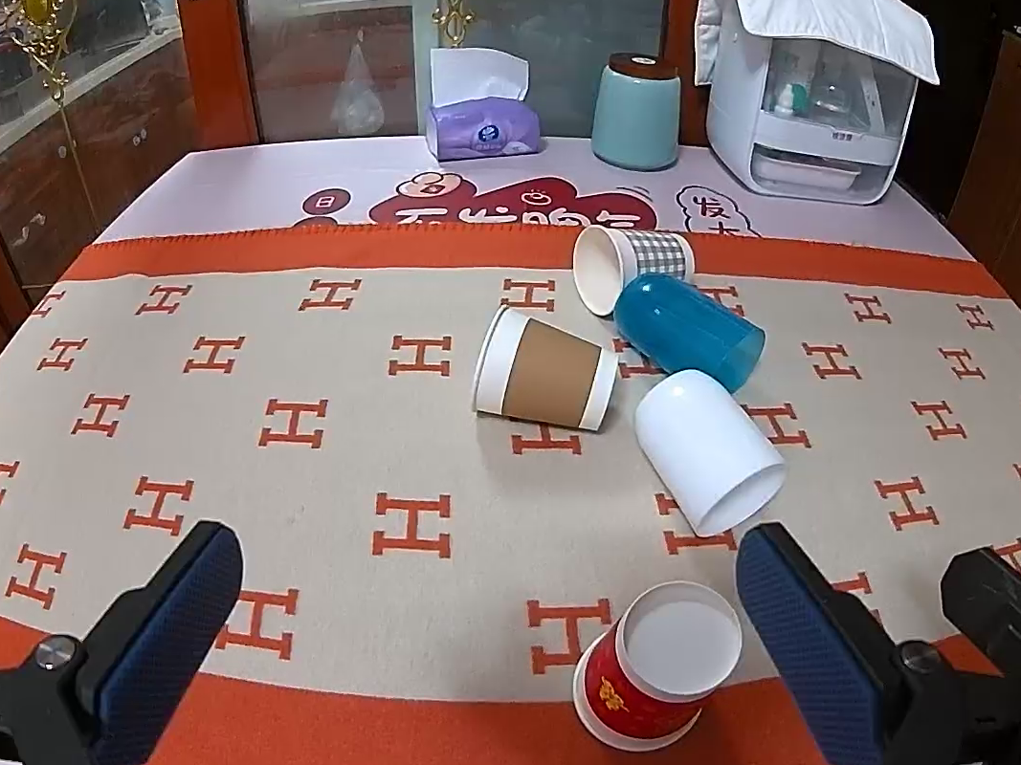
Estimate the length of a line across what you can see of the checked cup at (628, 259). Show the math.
Physical span ≈ 10.0 cm
Endpoints: (575, 283), (681, 236)
Span in pixels = √((681 - 575)² + (283 - 236)²) = 116 px
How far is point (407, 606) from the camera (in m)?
0.30
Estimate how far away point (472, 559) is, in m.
0.32
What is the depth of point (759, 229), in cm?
60.1
